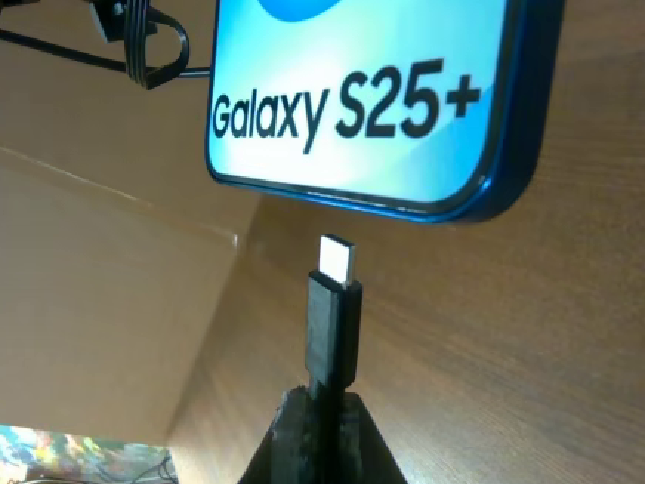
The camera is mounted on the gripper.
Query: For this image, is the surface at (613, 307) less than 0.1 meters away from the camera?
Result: no
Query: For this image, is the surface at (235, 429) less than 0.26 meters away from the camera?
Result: no
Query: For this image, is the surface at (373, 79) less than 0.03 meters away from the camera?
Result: no
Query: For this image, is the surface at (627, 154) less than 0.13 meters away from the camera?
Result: no
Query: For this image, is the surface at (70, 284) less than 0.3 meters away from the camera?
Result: no
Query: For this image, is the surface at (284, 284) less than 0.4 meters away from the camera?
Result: no
